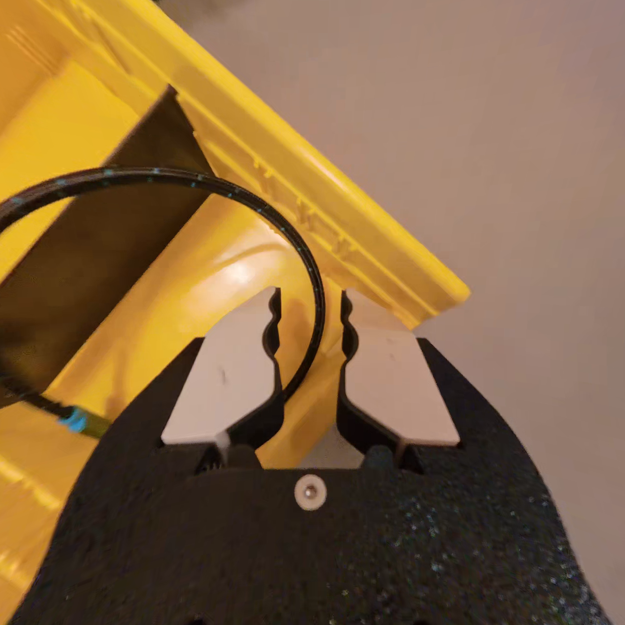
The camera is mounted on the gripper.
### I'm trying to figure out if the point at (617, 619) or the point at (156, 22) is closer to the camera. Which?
It's the point at (156, 22).

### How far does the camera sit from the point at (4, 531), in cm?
The camera is 11.6 cm from the point at (4, 531).

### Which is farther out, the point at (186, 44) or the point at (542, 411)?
The point at (542, 411), it's more distant.

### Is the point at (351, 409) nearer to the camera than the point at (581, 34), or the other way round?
That would be the point at (351, 409).

